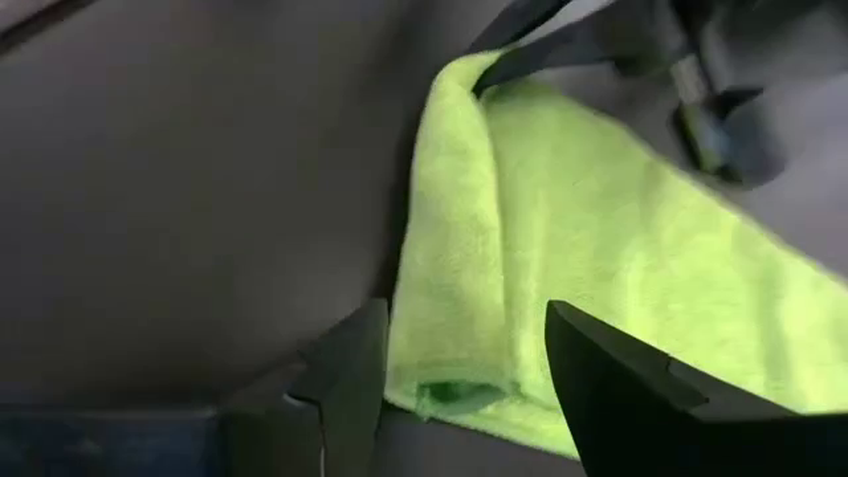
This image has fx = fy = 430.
> What's the distance between the gripper's fingertips and the towel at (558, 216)?
A) 6.1 centimetres
B) 3.4 centimetres
C) 10.8 centimetres
C) 10.8 centimetres
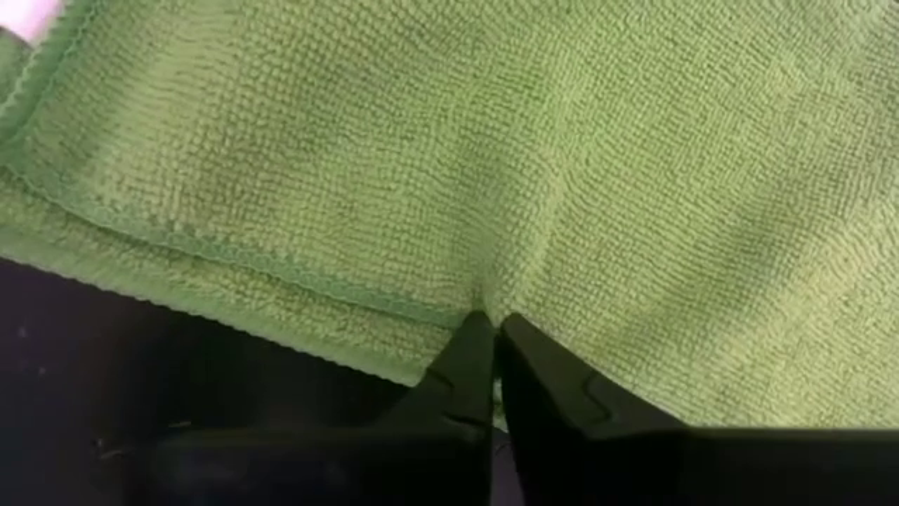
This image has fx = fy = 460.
> What's the distance between the gripper's fingertips and the white tag?
A) 46.9 centimetres
B) 5.8 centimetres
C) 11.6 centimetres
D) 23.3 centimetres
C) 11.6 centimetres
